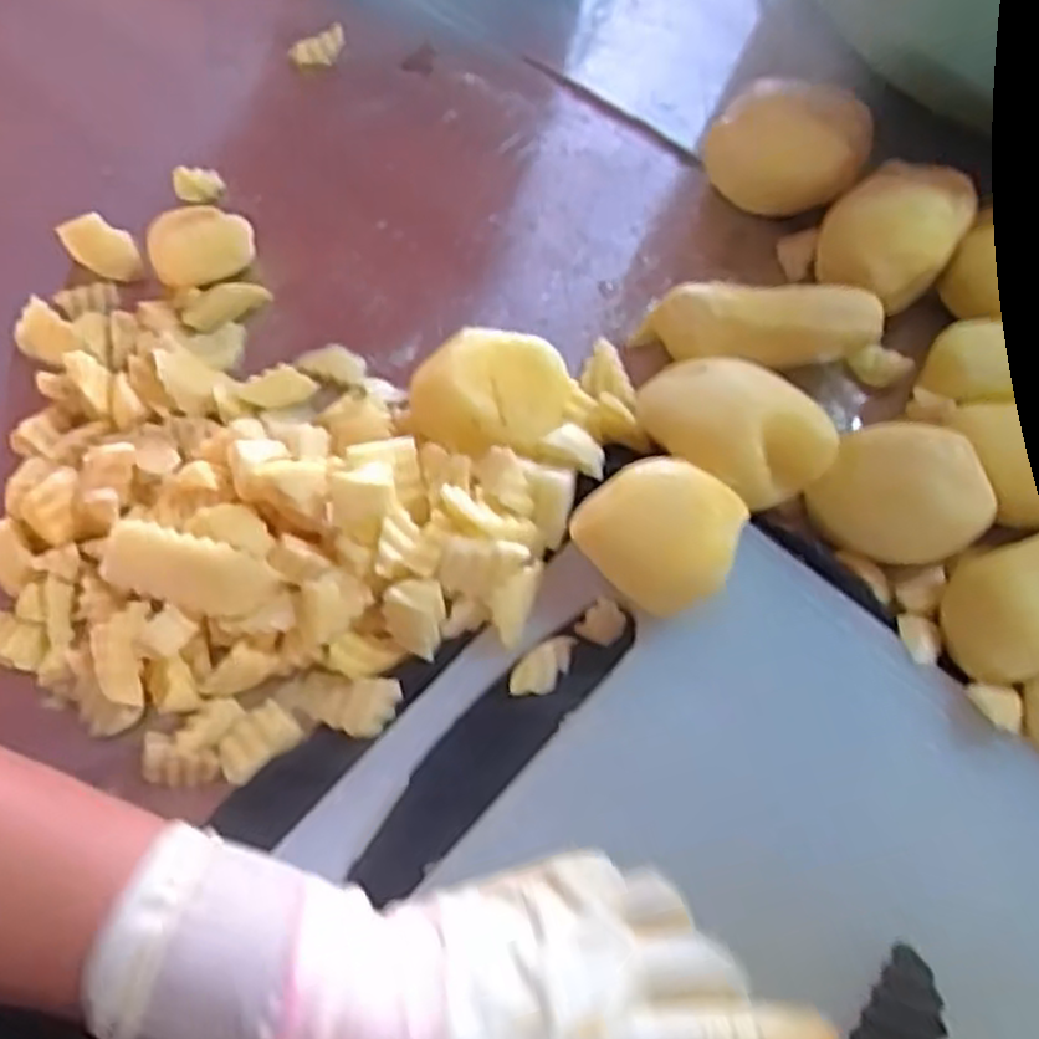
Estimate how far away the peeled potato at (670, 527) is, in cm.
37.2
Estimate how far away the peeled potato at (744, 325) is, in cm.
43.2
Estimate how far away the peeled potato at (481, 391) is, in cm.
41.8
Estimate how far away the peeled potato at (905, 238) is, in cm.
43.7
